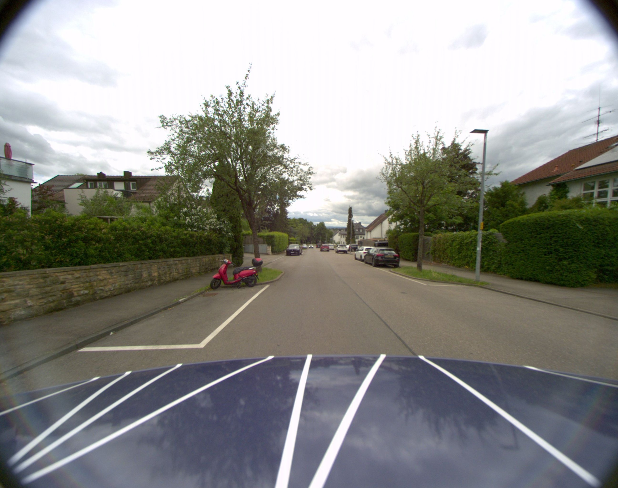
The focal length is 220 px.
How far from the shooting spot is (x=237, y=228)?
15479 millimetres

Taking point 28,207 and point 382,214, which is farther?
point 382,214

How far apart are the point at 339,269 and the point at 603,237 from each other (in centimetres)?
1129

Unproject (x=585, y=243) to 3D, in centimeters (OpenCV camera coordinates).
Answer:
(900, -10, 709)

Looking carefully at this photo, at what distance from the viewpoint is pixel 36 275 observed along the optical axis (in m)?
4.84

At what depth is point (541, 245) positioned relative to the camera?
8125 millimetres

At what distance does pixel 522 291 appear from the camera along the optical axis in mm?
7843

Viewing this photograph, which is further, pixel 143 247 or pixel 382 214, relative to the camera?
pixel 382 214

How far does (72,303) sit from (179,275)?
415cm

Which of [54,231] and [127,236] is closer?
[54,231]

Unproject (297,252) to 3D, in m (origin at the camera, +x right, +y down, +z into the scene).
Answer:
(-1.78, 0.90, 30.50)

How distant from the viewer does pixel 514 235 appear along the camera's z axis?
923 centimetres

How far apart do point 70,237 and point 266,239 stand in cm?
2475

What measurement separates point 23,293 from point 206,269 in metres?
7.26

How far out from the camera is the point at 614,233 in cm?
694

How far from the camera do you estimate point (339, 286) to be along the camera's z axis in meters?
9.15

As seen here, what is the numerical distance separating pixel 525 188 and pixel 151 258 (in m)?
28.2

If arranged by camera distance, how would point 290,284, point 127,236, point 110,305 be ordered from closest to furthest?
1. point 110,305
2. point 127,236
3. point 290,284

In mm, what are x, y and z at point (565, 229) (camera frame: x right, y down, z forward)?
(8687, -570, 7384)

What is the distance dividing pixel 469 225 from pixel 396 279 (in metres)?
18.4

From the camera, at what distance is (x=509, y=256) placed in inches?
375

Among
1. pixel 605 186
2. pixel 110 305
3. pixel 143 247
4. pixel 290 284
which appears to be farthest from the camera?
pixel 605 186

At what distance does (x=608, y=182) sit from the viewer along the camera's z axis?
40.4 feet
